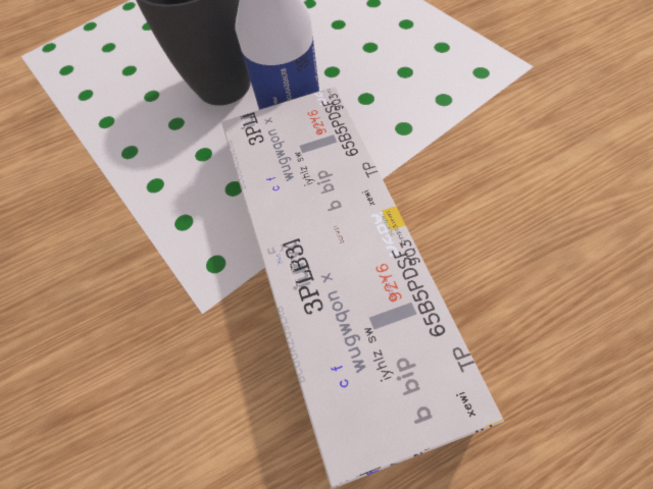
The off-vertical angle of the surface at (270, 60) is 0 degrees.
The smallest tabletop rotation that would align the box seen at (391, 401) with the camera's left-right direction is 71 degrees.
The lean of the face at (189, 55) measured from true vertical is 4 degrees.
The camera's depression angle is 62 degrees.
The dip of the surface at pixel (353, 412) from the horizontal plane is 0 degrees.
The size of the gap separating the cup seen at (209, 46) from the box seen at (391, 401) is 0.065 m.
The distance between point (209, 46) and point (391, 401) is 0.272 m.
